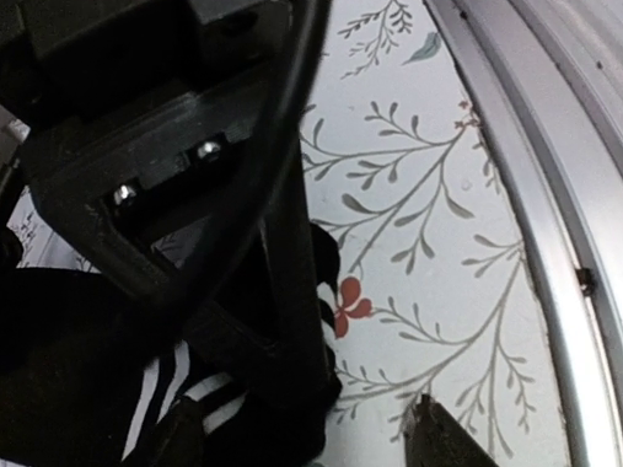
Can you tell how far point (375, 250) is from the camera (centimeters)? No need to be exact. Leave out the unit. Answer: 13
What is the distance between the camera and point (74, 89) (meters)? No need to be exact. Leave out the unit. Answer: 0.07
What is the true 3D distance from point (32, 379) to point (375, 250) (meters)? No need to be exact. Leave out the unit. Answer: 0.13
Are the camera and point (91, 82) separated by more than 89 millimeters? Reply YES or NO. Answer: NO
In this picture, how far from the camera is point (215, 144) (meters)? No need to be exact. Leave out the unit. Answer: 0.09
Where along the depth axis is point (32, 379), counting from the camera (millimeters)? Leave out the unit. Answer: 122
